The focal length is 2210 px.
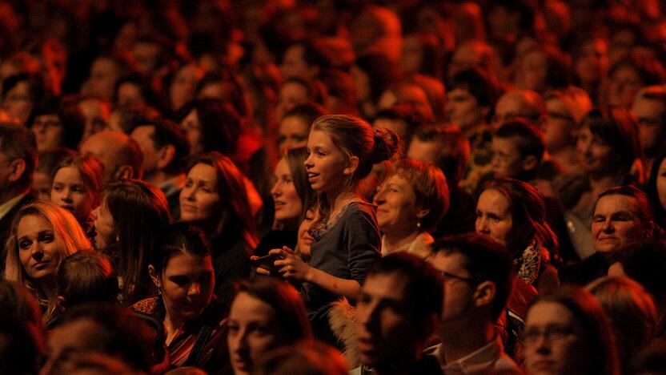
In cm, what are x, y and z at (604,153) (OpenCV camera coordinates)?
(177, -22, 1435)

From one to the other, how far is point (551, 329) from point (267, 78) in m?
13.5

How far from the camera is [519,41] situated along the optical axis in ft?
74.3

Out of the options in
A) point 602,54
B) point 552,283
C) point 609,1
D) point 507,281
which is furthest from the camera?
point 609,1

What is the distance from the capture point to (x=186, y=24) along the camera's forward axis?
2856cm

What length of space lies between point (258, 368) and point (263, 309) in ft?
3.96

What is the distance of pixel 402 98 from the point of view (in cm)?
1767

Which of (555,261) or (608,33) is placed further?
(608,33)

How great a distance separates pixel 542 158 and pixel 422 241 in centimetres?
334

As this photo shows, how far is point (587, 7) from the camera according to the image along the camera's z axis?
2734 cm

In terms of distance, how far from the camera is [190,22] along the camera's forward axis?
29359mm

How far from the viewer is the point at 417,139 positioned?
1424 cm

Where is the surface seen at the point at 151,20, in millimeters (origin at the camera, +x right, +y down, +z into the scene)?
(-2172, -2000, 26469)

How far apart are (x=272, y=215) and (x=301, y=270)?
4.38 m

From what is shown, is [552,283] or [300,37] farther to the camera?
[300,37]

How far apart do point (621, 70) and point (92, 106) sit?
180 inches

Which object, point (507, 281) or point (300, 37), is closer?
point (507, 281)

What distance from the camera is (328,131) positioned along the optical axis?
1084 centimetres

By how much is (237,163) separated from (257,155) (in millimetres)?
862

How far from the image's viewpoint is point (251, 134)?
55.4ft

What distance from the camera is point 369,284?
8.47 metres

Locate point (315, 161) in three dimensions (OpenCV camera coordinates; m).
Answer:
(-0.08, -0.13, 10.80)

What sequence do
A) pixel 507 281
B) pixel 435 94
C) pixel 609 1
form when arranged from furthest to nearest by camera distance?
pixel 609 1
pixel 435 94
pixel 507 281
